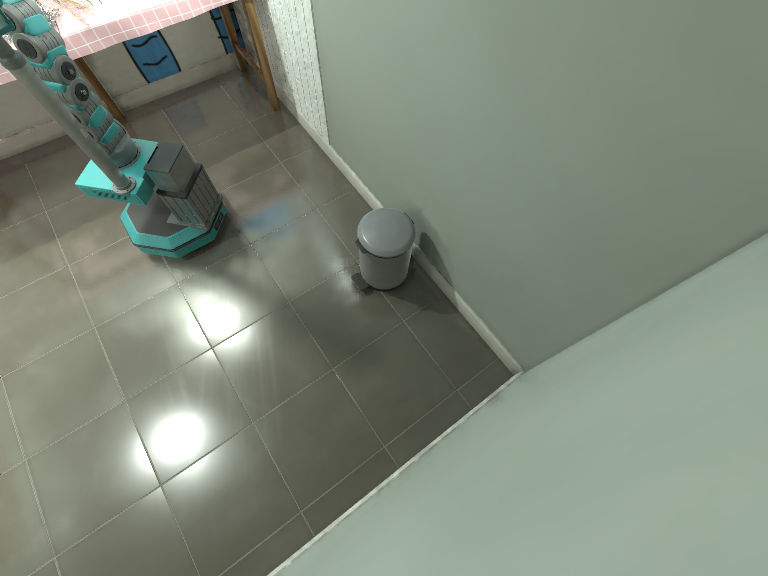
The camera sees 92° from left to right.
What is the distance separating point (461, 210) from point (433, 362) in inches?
28.52

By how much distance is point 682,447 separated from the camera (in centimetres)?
22.6

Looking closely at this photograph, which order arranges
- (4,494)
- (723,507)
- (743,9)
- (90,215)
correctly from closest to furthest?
(723,507), (743,9), (4,494), (90,215)

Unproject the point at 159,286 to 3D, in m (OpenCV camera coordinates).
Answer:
(-1.113, -0.007, 1.843)

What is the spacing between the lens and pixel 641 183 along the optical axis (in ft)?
2.52

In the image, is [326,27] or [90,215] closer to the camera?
[326,27]

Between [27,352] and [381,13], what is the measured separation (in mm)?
2045

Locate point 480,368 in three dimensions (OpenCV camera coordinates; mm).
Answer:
(446, 372, 1720)

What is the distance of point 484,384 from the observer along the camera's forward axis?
168.9 cm

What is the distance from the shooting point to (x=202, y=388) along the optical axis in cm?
164.3

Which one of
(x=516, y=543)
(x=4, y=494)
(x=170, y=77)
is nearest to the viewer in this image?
(x=516, y=543)

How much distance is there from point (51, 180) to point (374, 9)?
81.67 inches

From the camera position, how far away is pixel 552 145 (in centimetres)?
90.0

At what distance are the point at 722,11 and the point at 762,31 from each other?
6.1cm

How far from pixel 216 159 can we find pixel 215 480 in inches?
67.48

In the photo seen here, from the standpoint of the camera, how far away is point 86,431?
1.55m

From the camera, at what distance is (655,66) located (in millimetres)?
642

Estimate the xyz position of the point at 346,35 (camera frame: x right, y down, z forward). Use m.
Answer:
(-0.141, -0.947, 1.395)

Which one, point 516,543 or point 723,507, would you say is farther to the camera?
point 516,543

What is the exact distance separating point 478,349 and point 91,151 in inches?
67.77

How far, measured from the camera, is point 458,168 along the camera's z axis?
4.123 feet

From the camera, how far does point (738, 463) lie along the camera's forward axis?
0.18 m
